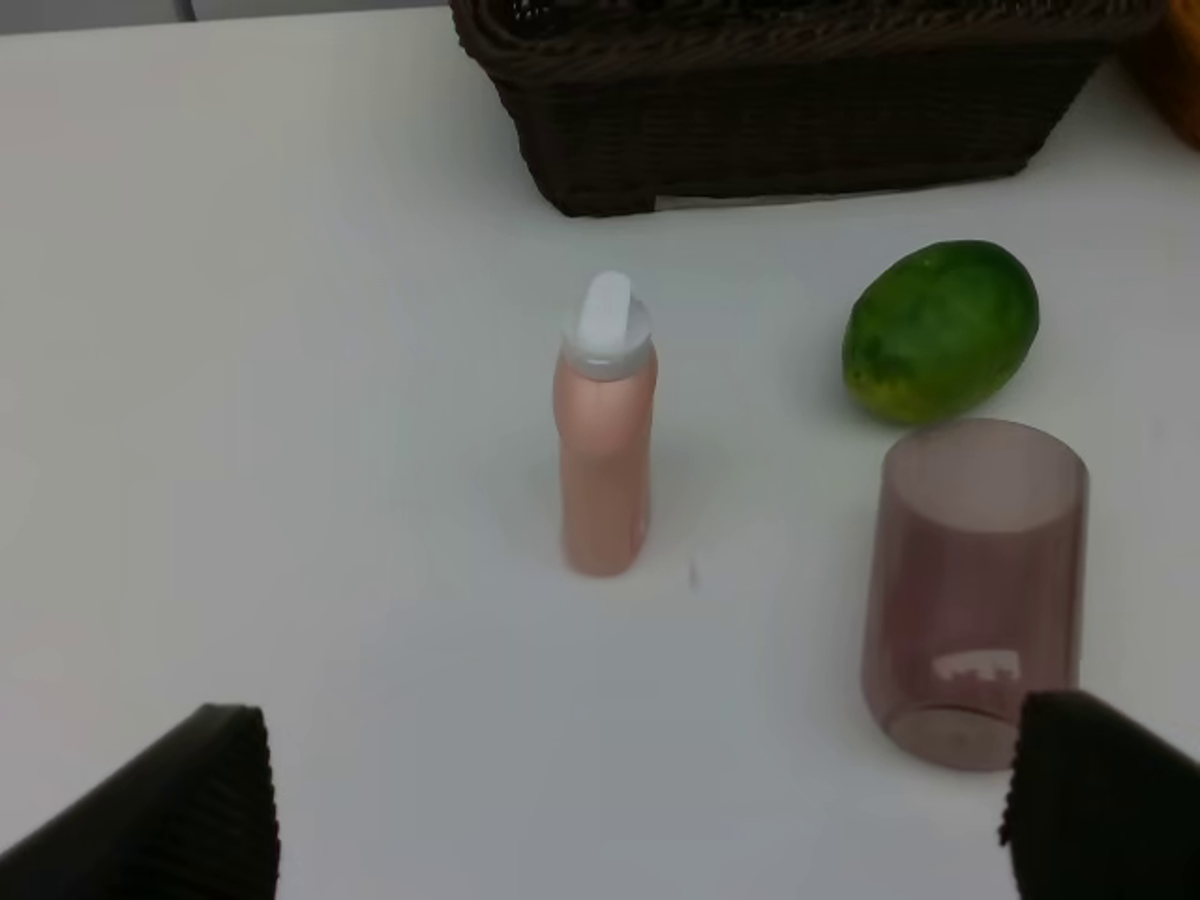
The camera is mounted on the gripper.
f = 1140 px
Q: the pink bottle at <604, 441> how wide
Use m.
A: I'd estimate 0.030 meters.
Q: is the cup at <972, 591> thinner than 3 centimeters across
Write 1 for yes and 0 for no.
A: 0
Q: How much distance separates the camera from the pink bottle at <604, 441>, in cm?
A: About 34.7 centimeters.
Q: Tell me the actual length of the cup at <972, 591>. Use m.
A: 0.110 meters end to end.
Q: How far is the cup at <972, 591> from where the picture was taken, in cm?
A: I'd estimate 33.6 centimeters.
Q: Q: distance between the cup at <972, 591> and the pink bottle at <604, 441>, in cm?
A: Approximately 11.7 centimeters.
